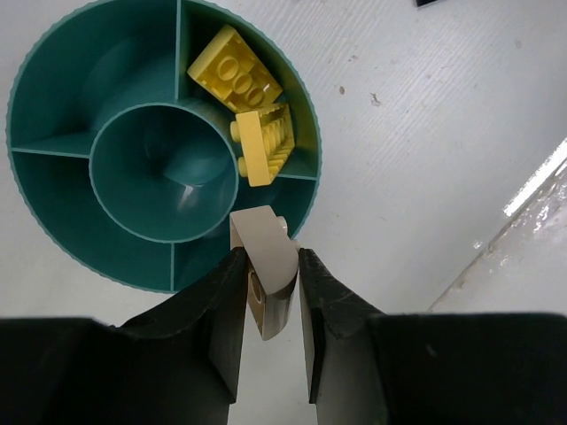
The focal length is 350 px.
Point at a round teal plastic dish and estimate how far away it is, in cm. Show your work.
Pixel: (122, 152)
Endpoints: (24, 200), (294, 70)
Size in the image = √((294 - 24)² + (200 - 70)²) = 300 px
Real size ≈ 14.5 cm
Distance from the camera = focal length · real size / size in the image = 350 · 14.5 / 300 = 16.9 cm
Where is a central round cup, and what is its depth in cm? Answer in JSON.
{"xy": [164, 174], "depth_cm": 23.0}
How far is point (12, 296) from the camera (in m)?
0.281
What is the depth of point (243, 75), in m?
0.193
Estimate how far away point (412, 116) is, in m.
0.275
